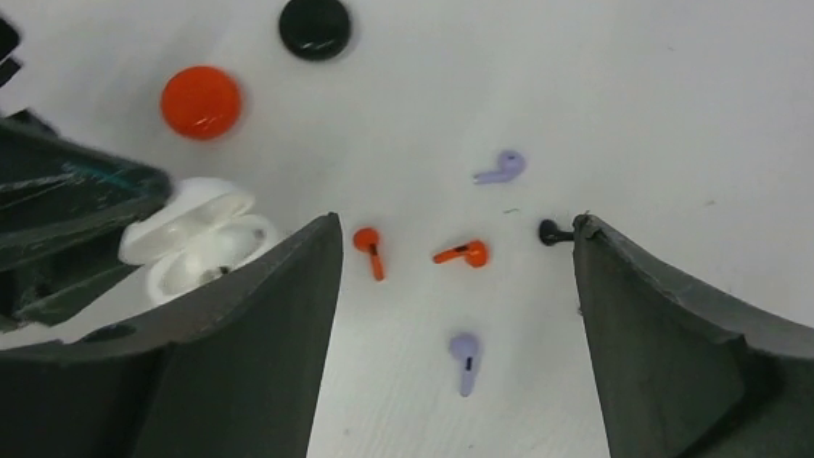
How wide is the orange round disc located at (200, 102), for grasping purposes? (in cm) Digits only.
4.8

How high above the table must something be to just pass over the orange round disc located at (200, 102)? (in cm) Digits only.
1.7

